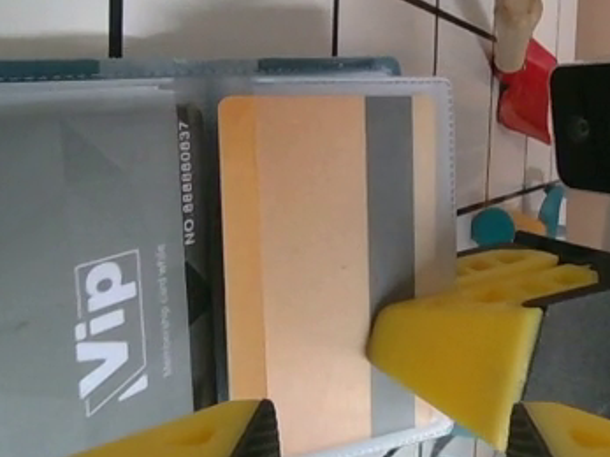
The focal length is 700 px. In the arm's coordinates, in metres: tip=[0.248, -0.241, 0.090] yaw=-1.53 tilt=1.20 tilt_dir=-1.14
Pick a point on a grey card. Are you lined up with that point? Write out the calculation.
Grey card: at (62, 283)
Going straight down, the gripper lands at: (29, 360)
Gap right in the image ≈ 0.007 m
Gap up in the image ≈ 0.012 m
Image right, in the arm's axes = (cos(yaw), sin(yaw)) = (cos(-1.53), sin(-1.53)) = (0.041, -0.999)
Image up, in the arm's axes = (-sin(yaw), cos(yaw)) = (0.999, 0.041)
Move = gap right × image right + gap up × image up = 0.007 × (0.041, -0.999) + 0.012 × (0.999, 0.041) = (0.012, -0.007) m
Goal = tip + move = (0.248, -0.241) + (0.012, -0.007) = (0.260, -0.248) m
Distance to move = √(0.012² + (-0.007)²) = 0.014 m
Lined up (within 0.02 m)? 0.014 < 0.02, so yes
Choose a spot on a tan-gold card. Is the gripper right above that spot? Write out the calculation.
Tan-gold card: at (317, 264)
Going straight down, the gripper lands at: (29, 360)
Gap right in the image ≈ 0.058 m
Gap up in the image ≈ 0.007 m
Image right, in the arm's axes = (cos(yaw), sin(yaw)) = (cos(-1.53), sin(-1.53)) = (0.041, -0.999)
Image up, in the arm's axes = (-sin(yaw), cos(yaw)) = (0.999, 0.041)
Move = gap right × image right + gap up × image up = 0.058 × (0.041, -0.999) + 0.007 × (0.999, 0.041) = (0.009, -0.058) m
Goal = tip + move = (0.248, -0.241) + (0.009, -0.058) = (0.257, -0.299) m
Distance to move = √(0.009² + (-0.058)²) = 0.059 m
Lined up (within 0.02 m)? 0.059 ≥ 0.02, so no
